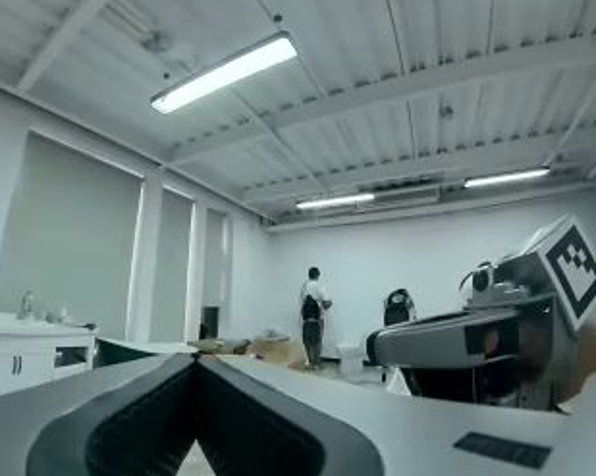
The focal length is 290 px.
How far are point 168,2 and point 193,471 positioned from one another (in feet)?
10.404

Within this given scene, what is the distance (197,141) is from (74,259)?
193.9 cm

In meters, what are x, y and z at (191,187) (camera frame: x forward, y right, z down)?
(4.110, -1.563, -0.754)

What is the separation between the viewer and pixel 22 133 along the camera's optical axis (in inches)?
67.97

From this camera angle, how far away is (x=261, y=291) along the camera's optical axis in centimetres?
545.3

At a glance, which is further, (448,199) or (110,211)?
(448,199)

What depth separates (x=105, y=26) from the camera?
1407 millimetres

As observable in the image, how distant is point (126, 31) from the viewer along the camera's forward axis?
4.941 ft

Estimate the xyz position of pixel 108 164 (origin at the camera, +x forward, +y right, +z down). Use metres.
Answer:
(2.736, -2.104, -0.832)

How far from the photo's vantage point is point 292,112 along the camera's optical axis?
2.719 metres

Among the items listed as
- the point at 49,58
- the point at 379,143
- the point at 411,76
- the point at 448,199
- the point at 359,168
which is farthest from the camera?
the point at 448,199

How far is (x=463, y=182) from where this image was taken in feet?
14.218

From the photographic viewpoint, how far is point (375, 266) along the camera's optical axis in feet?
16.351

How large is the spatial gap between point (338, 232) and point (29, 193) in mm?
4536

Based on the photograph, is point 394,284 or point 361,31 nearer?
point 361,31

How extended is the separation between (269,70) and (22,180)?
2444mm

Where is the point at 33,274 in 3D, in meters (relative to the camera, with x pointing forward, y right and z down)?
(1.870, -2.284, 0.403)

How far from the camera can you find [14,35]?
116.3cm

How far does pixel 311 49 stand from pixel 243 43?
52.0 cm

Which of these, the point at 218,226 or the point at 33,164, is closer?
the point at 33,164

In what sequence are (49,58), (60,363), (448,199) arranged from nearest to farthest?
(49,58), (60,363), (448,199)

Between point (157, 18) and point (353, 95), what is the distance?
1.762 m

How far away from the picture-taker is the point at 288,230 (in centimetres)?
540.2
